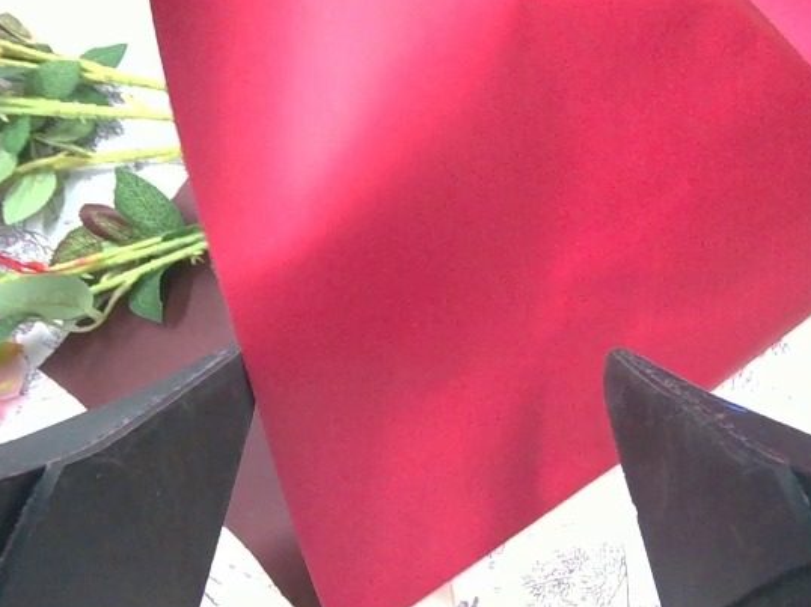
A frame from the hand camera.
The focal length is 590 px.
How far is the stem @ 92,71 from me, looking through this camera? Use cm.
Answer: about 29.9cm
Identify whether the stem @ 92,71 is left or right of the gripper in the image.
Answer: left
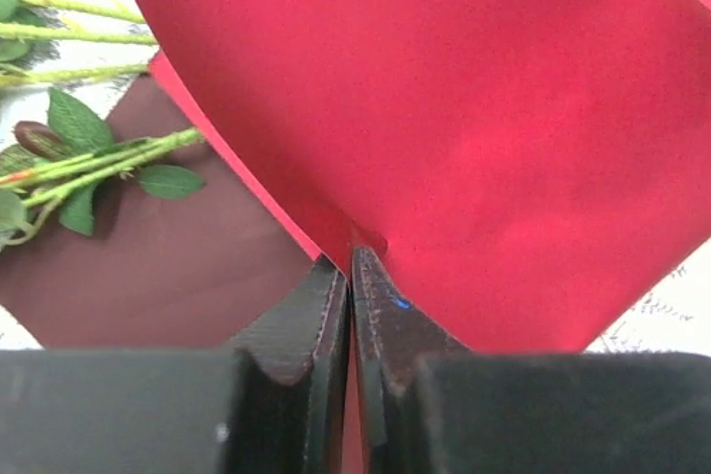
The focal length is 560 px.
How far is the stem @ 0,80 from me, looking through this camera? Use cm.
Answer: about 28.7cm
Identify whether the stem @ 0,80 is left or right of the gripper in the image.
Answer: left
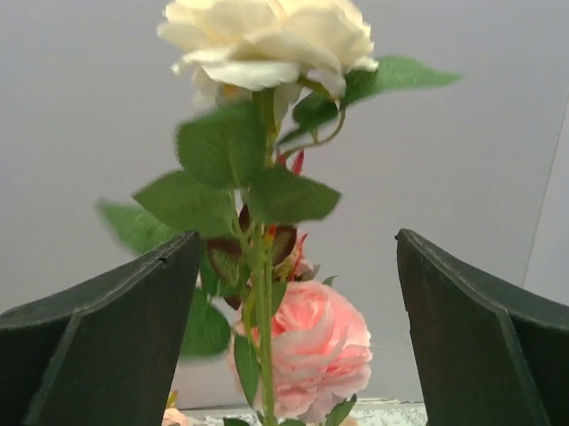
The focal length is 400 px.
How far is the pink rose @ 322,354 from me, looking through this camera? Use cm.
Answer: about 19.4cm
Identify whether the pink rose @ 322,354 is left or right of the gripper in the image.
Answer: right
